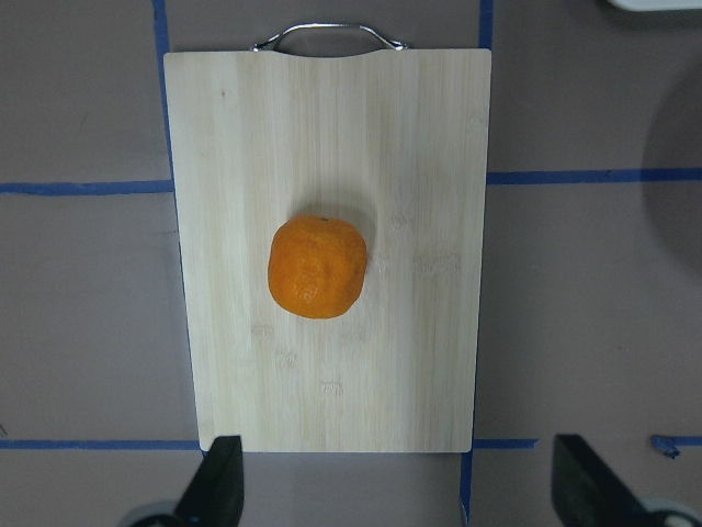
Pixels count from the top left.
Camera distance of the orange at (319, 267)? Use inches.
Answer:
roughly 13.5 inches
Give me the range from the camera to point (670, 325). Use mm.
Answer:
roughly 427 millimetres
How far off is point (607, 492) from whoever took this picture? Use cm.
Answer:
roughly 11.5 centimetres
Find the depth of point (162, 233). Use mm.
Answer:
roughly 413 millimetres
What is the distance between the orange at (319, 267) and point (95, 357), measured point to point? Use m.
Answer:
roughly 0.240 metres
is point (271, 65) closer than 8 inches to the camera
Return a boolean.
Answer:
false
